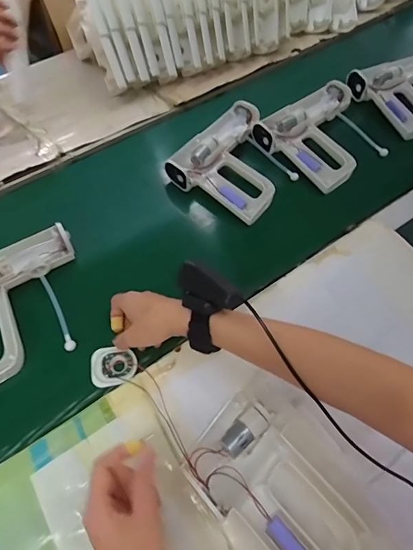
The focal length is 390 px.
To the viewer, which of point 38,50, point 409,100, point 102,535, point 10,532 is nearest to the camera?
point 102,535

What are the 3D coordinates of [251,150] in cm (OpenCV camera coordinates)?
(8.4, -23.3, 70.8)

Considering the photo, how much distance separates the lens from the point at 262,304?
567 millimetres

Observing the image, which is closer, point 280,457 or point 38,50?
point 280,457

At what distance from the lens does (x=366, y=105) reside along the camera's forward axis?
782 mm

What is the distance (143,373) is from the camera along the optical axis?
50.4cm

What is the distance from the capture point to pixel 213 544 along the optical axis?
426mm

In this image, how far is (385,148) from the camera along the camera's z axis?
0.711 m

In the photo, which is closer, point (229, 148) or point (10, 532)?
point (10, 532)

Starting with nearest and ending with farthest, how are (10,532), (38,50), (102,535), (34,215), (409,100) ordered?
1. (102,535)
2. (10,532)
3. (34,215)
4. (409,100)
5. (38,50)

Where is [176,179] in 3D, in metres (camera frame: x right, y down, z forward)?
(-0.052, -0.166, 0.652)

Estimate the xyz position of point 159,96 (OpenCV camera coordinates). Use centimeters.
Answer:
(-10.2, -39.1, 80.2)

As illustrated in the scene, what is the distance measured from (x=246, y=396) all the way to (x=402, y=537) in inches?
7.86

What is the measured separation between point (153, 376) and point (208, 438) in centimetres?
10.3

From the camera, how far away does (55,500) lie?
0.432 m

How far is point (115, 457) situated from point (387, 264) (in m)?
0.439

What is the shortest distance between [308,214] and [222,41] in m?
0.454

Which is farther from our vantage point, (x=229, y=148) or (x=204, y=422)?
(x=229, y=148)

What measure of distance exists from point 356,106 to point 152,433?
2.368ft

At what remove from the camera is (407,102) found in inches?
30.60

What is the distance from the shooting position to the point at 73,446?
0.455 m

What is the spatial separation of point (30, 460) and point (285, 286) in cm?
38.6

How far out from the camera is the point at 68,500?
43.2 centimetres
